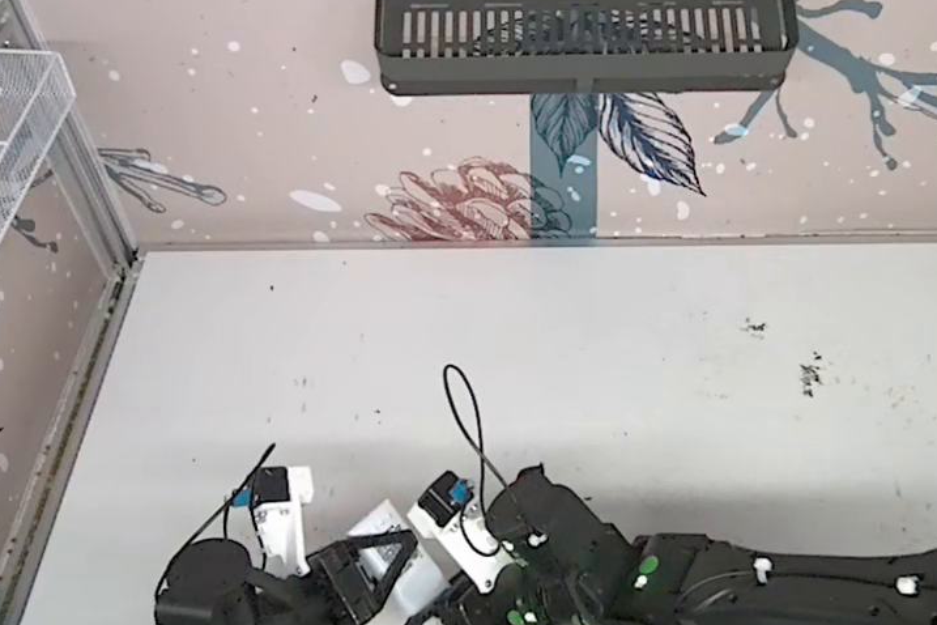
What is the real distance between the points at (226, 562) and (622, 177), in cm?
73.7
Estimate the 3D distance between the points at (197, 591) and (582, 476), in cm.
47.0
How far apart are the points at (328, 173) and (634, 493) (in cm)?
55.5
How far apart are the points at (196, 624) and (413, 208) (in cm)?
72.5
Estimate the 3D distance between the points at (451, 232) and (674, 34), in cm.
39.3
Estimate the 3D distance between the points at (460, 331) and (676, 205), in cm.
33.6
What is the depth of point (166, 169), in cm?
121.2
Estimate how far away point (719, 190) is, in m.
1.244
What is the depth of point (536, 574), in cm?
67.8
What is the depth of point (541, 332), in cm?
115.9
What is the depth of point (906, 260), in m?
1.246
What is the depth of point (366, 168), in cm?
121.9
